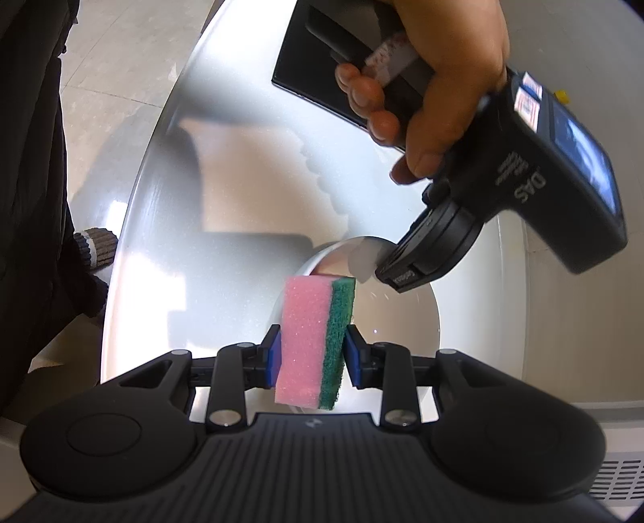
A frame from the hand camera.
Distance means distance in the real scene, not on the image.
Say how far pixel (346,122) is from pixel (523,314). Roughly is fine. -> Around 46 centimetres.
Say how far pixel (337,129) is from pixel (370,147). Roughly is fine. -> Around 4 centimetres.
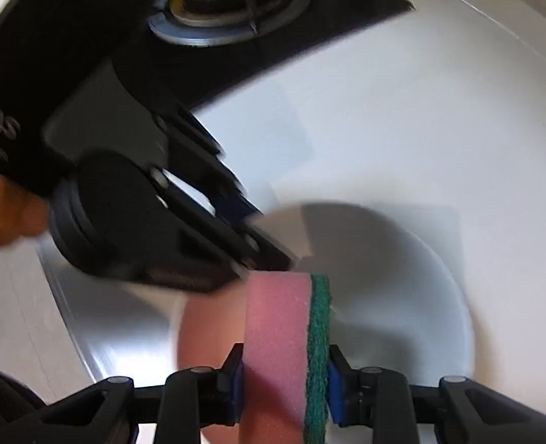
Say how far pixel (288,21) is from pixel (398,107). Roughly is fine. -> Around 17 centimetres.
Say how far pixel (296,86) is from pixel (353,273). Roughly is fine. -> Around 20 centimetres.
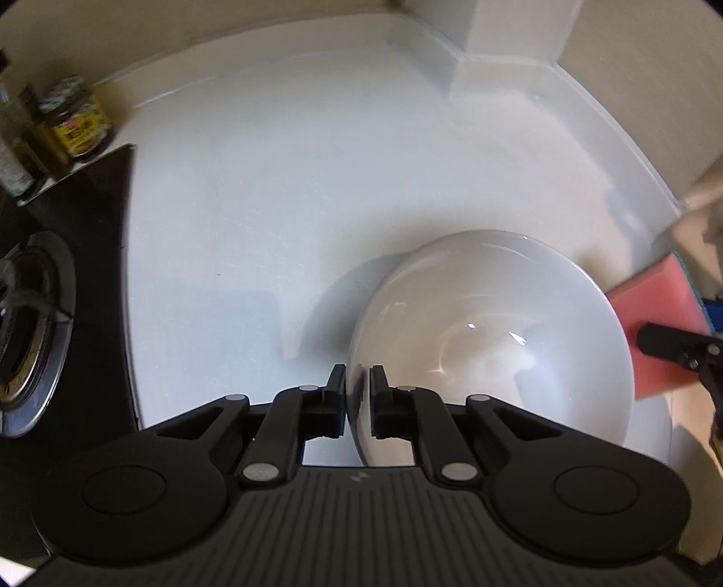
Say how far pixel (233,98) is from pixel (575,244). Roughly is fine. -> Around 45 centimetres.
Say how far pixel (161,206) is from pixel (407,488). Roughly is fine. -> Around 35 centimetres.
